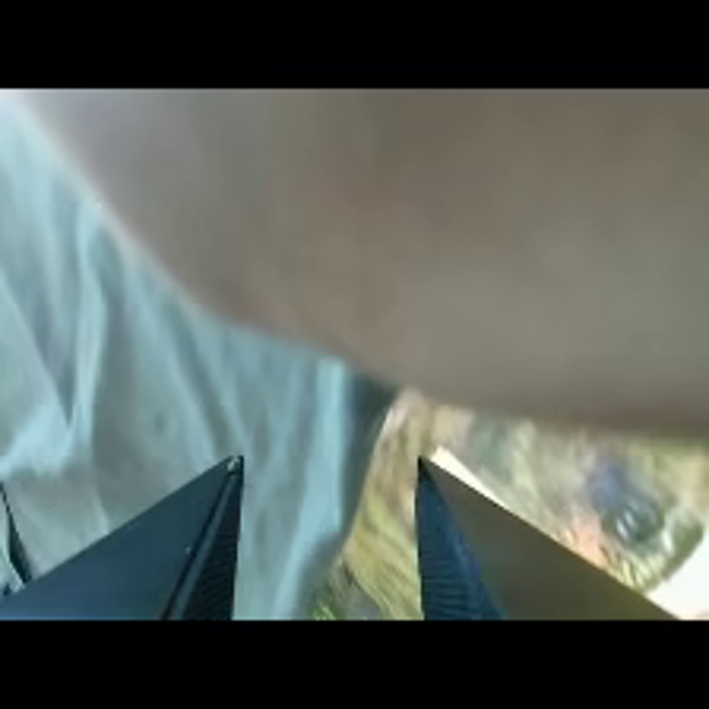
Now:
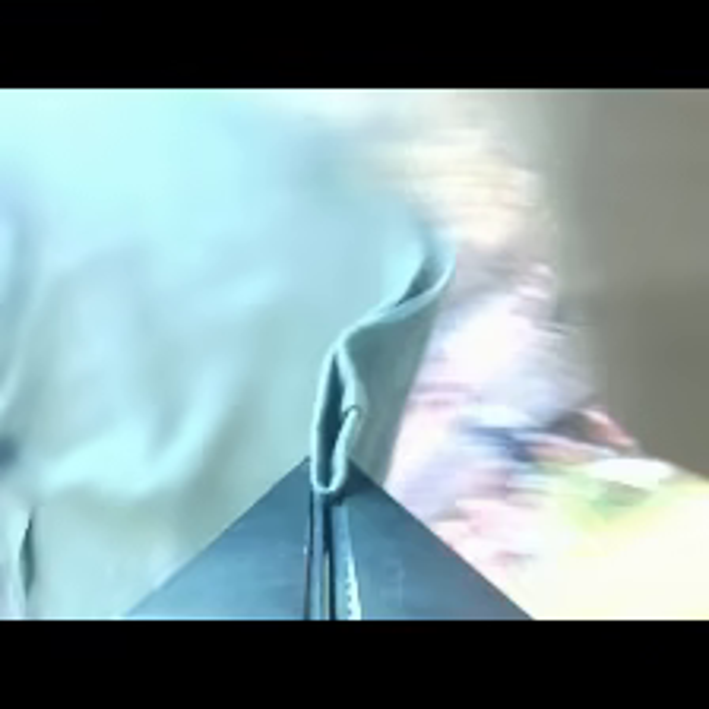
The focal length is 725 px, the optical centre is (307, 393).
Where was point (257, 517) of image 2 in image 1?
on the gripper
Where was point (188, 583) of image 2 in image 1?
on the gripper
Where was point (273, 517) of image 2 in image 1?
on the gripper
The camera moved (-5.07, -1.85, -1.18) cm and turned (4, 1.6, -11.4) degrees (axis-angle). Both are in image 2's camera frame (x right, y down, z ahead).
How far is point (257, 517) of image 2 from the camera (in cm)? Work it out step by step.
Same point in image 1: it moves with the camera, so can't triangulate
Depth by eye ≈ 13.1 cm
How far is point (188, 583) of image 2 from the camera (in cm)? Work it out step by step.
Same point in image 1: it moves with the camera, so can't triangulate
Depth by eye ≈ 10.5 cm
